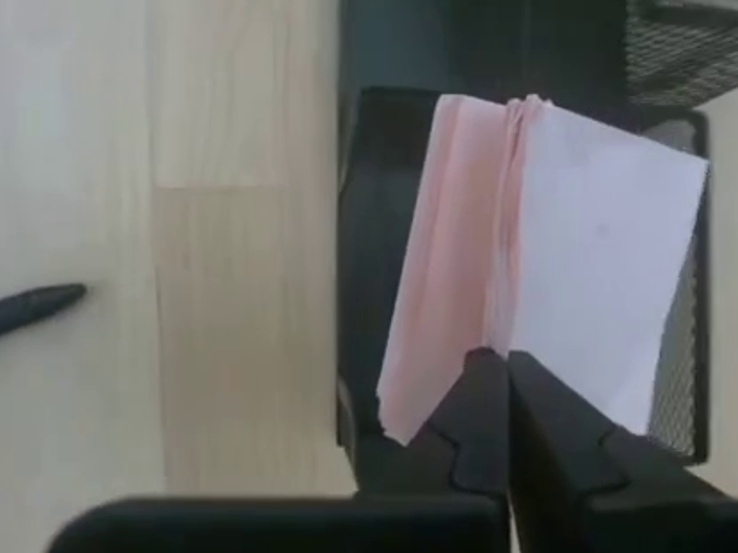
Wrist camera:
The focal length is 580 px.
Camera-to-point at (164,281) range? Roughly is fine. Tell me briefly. Around 0.19 meters.
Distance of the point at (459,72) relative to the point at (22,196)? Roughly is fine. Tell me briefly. ~0.14 meters
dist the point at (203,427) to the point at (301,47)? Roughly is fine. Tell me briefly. 0.13 meters
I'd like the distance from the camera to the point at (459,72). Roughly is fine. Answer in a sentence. I'd say 0.20 meters.
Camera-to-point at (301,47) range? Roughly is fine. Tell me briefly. 0.20 meters or so.
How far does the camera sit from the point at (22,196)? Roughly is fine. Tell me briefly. Around 0.18 meters.
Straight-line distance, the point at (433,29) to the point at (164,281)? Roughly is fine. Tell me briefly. Around 0.12 meters, point to point.
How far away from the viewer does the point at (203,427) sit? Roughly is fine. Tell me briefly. About 0.19 meters from the camera.
